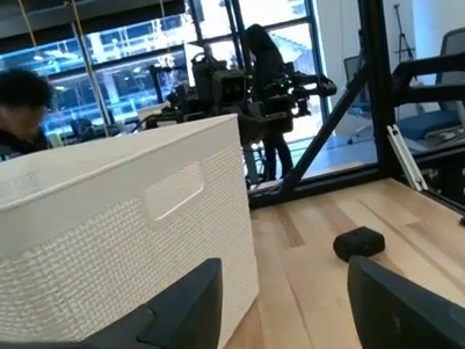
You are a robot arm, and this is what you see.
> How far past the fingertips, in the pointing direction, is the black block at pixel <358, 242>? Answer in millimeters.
It's 358 millimeters.
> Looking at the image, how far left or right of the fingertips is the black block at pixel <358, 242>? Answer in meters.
0.127 meters to the right or so.
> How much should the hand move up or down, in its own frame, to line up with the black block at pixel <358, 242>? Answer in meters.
Shift 0.158 meters down.
